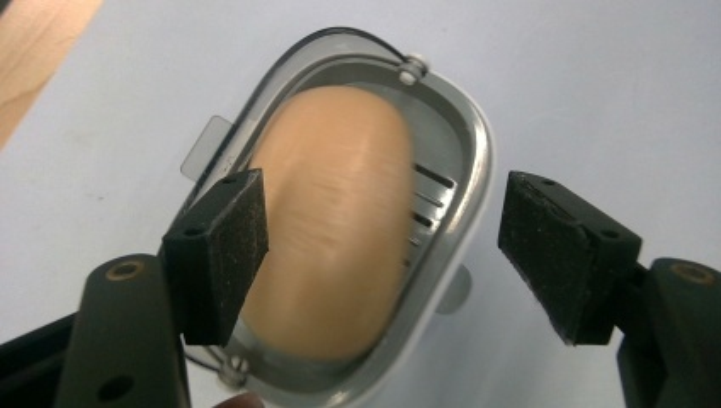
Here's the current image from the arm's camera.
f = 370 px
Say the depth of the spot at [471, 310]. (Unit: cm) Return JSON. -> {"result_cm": 17.1}
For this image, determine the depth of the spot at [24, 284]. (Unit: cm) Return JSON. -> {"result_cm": 17.3}
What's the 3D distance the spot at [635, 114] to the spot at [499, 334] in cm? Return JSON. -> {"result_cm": 12.3}
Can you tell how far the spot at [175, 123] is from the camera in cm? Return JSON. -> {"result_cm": 18.0}
